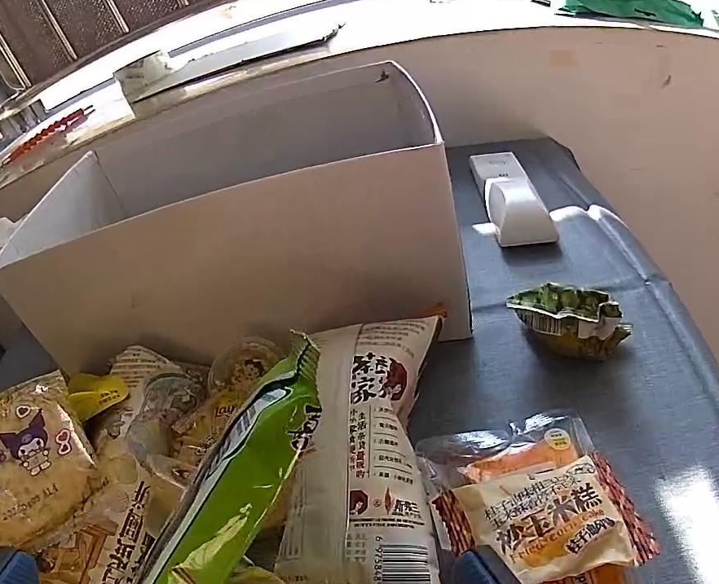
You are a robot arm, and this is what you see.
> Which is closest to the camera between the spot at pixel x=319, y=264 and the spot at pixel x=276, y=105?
The spot at pixel x=319, y=264.
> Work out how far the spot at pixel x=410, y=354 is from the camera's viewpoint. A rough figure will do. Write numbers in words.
Two hundred twenty-six millimetres.
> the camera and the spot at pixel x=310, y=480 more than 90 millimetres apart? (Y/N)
Y.
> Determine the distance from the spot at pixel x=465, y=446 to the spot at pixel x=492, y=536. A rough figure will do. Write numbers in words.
Sixty-five millimetres.
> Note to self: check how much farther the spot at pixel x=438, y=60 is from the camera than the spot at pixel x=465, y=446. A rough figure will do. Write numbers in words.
Two hundred thirty-seven millimetres.
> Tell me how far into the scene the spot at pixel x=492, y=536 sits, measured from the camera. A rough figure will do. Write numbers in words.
One hundred sixty-three millimetres.
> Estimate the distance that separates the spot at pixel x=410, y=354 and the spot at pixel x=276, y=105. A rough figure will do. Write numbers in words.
Two hundred seventy-three millimetres.
